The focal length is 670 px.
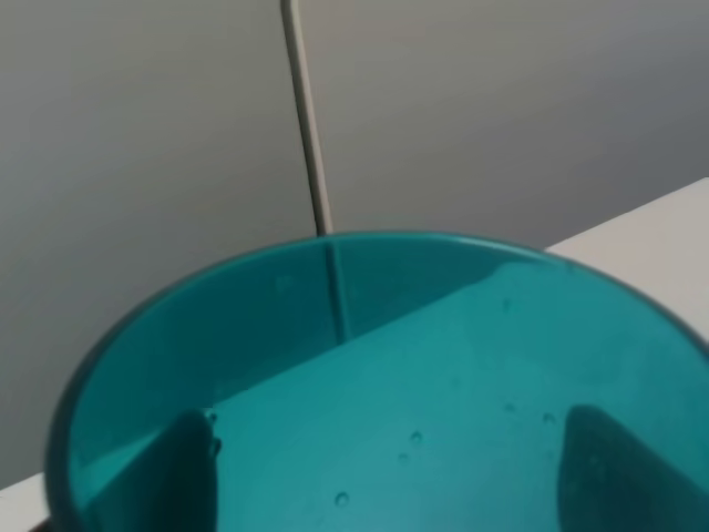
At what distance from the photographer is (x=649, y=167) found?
1.711 ft

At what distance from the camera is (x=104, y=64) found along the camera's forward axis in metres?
0.316

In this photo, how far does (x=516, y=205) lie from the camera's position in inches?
19.24

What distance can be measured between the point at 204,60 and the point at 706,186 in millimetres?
273

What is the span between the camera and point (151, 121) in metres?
0.339

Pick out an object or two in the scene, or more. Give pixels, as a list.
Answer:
- teal cup (388, 367)

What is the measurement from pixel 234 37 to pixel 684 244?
24.1 cm

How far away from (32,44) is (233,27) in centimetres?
9.3

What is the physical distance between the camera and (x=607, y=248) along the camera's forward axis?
1.068ft

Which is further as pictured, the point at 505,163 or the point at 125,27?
the point at 505,163

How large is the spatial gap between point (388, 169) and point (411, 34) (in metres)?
0.081

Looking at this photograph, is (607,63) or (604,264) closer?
(604,264)

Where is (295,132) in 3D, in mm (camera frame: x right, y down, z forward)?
(-33, -74, 382)

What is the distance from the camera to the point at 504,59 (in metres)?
0.422

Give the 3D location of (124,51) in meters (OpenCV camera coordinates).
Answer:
(-0.107, -0.098, 0.318)

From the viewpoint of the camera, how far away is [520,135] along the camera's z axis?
45.8cm

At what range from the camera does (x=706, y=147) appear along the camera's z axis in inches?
20.93

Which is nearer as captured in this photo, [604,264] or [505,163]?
[604,264]
